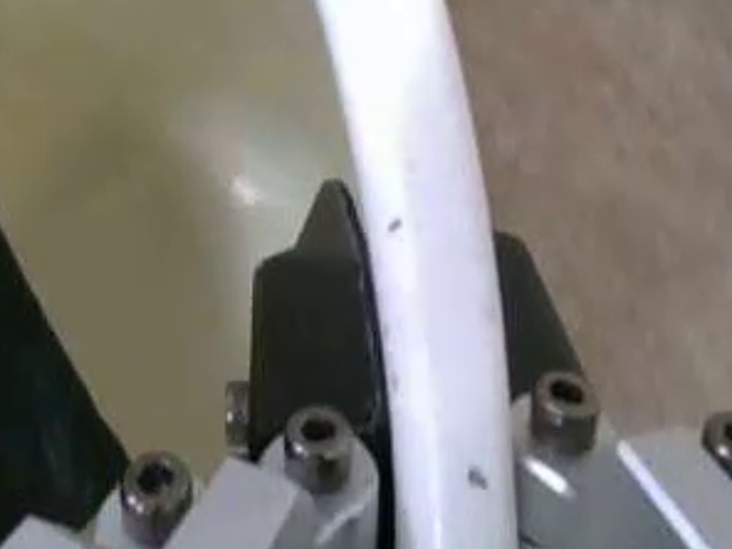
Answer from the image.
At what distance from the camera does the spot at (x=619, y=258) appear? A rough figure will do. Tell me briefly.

14 in or so.

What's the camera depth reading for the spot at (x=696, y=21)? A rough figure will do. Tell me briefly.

The depth is 15 in.

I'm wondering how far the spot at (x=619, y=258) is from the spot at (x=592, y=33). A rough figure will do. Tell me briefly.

The distance is about 3 in.

